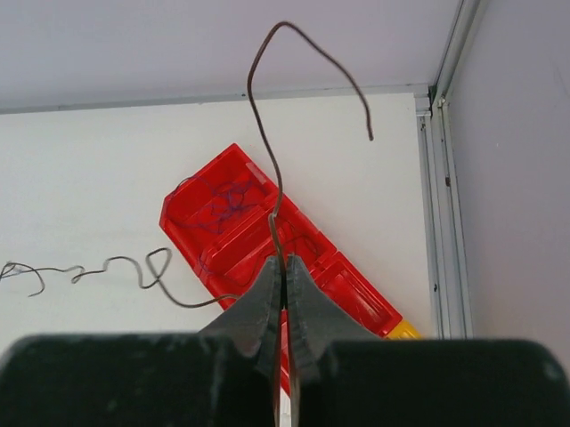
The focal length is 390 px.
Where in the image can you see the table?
(88, 196)

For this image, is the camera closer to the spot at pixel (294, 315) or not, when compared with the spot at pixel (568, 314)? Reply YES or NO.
YES

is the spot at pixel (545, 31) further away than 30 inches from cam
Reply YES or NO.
NO

